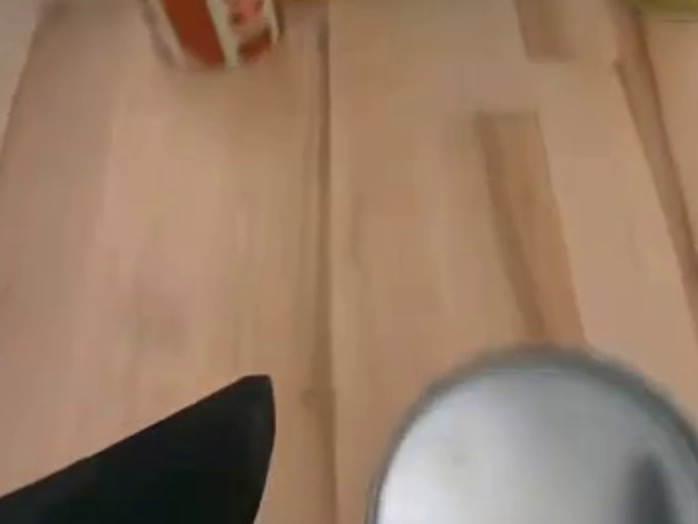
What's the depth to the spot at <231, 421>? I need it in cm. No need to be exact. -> ~9 cm
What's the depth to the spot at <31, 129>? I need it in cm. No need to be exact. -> ~31 cm
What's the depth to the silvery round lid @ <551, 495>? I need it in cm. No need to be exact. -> ~11 cm
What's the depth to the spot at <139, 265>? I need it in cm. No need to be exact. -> ~26 cm
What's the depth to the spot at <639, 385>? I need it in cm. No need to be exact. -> ~12 cm
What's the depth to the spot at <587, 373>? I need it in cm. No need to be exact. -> ~12 cm
